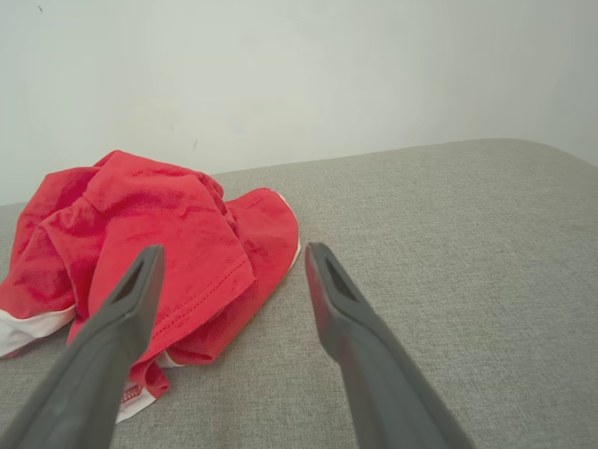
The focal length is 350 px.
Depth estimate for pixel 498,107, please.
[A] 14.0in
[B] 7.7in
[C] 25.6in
[C] 25.6in
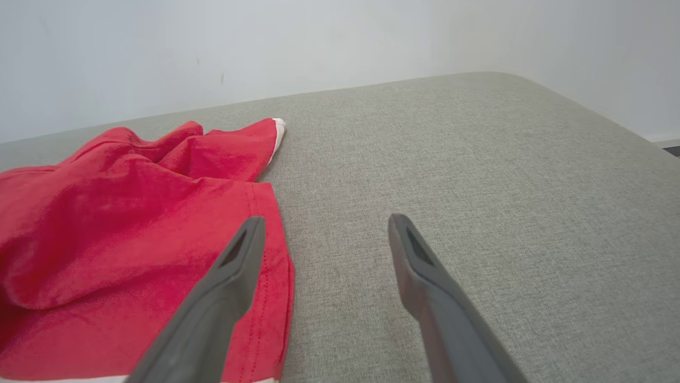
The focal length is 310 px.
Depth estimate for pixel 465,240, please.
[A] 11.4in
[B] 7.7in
[B] 7.7in
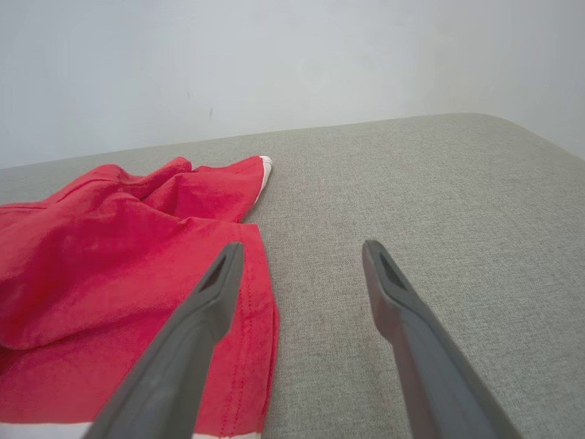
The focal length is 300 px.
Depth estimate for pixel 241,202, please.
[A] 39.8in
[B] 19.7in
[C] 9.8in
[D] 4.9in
[C] 9.8in
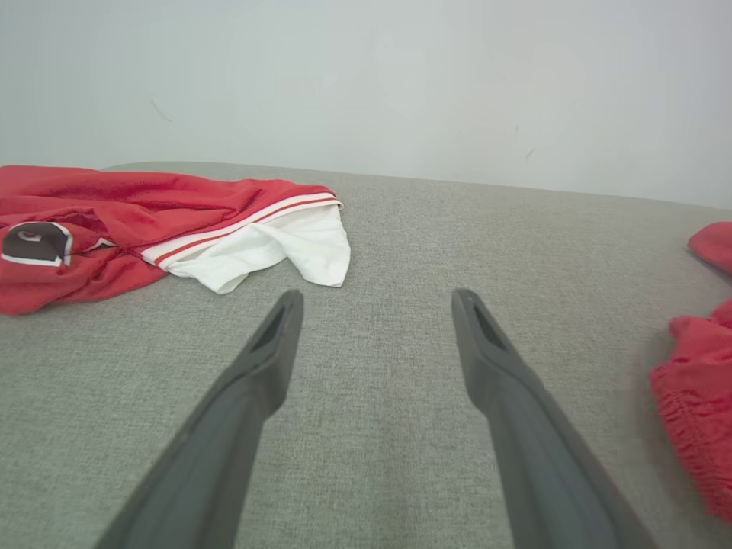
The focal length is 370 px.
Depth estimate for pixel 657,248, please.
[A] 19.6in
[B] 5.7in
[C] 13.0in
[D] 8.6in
[C] 13.0in
